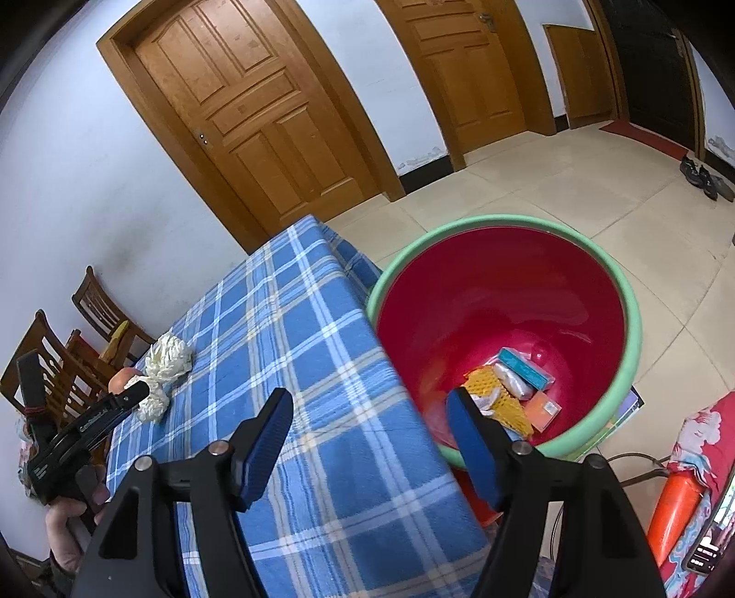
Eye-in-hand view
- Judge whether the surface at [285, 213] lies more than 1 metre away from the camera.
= yes
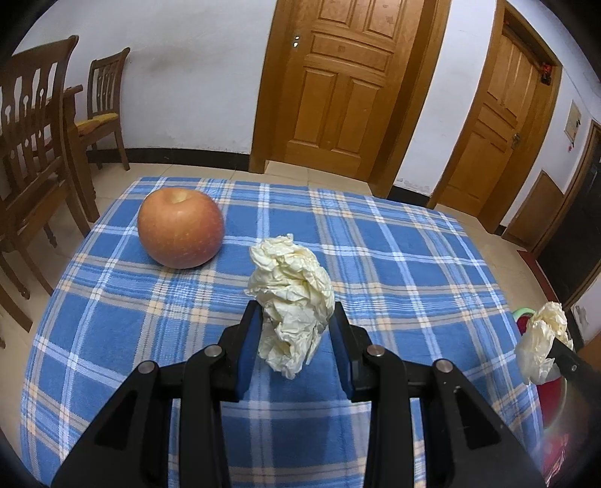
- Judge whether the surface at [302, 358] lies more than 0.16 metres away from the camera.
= no
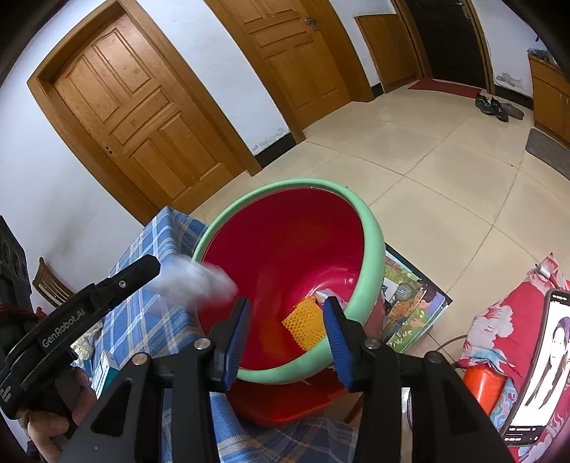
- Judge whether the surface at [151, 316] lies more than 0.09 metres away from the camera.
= yes
